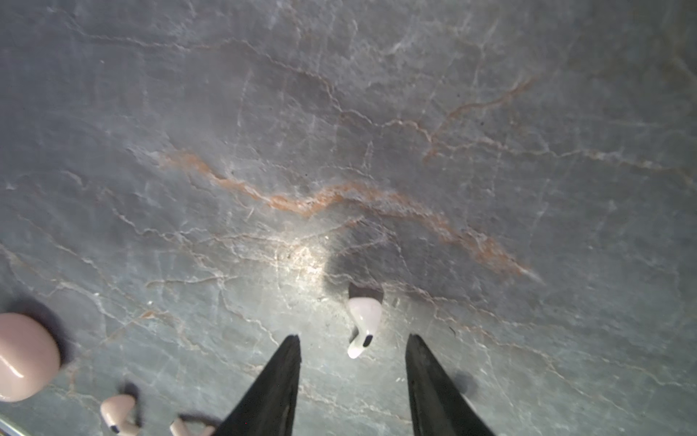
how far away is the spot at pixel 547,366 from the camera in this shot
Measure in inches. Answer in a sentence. In this image, the depth of the spot at pixel 547,366 is roughly 4.4 inches.
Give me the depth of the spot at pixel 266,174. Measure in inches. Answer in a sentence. Seen from the camera, the spot at pixel 266,174 lies at a depth of 4.3 inches.
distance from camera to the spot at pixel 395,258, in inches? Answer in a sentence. The camera is separated from the spot at pixel 395,258 by 4.3 inches.
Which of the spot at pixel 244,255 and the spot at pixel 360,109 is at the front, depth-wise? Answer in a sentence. Of the spot at pixel 244,255 and the spot at pixel 360,109, the camera is closer to the spot at pixel 360,109.
